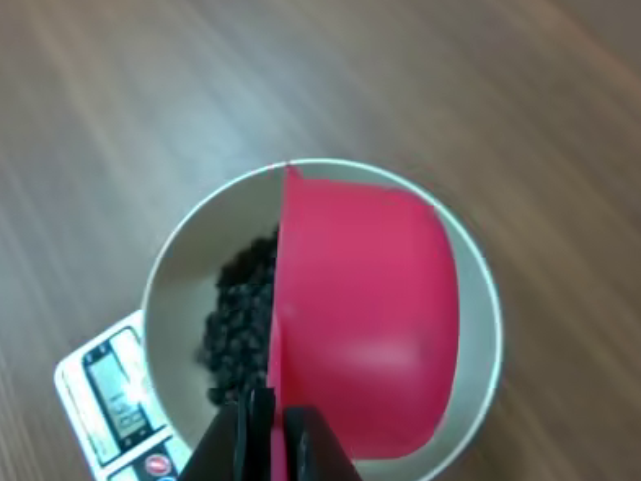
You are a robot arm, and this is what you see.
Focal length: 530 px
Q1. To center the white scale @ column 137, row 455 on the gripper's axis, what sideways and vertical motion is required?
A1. 3.2 inches to the left, then 6.9 inches down.

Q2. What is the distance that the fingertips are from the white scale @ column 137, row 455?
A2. Approx. 9.8 inches.

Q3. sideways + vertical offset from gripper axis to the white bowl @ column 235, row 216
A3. 0.8 inches to the left, then 1.6 inches down.

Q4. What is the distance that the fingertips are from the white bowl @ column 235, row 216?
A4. Approx. 8.1 inches.

